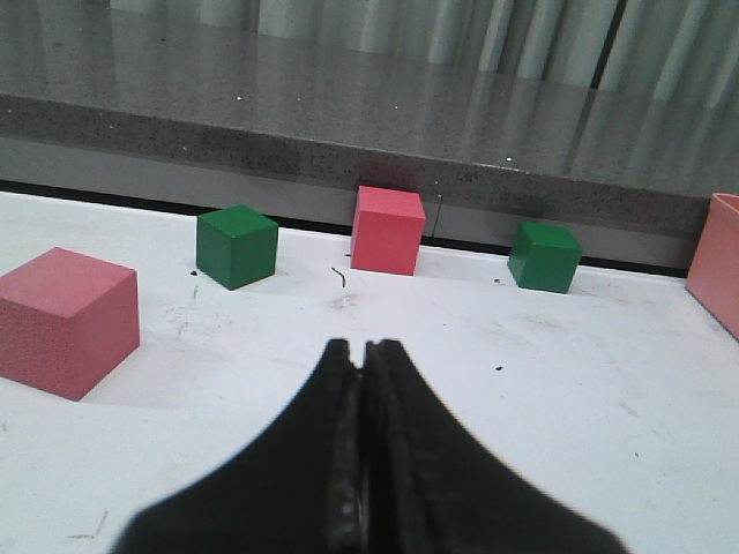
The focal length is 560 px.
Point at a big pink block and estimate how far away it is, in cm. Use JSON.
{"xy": [64, 320], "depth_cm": 30.5}
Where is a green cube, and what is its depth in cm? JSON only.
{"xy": [237, 245], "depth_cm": 44.3}
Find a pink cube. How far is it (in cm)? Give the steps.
Location: (387, 229)
Opposite edges: (382, 271), (393, 189)
Size in the image = √((393 − 382)² + (271 − 189)²) = 83 px
Actual size ≈ 8.0 cm
Distance = focal length × actual size ÷ size in the image = 560 × 8.0 ÷ 83 = 54.0 cm
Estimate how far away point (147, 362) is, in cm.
36.9
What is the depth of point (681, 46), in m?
1.11
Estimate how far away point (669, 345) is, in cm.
49.1
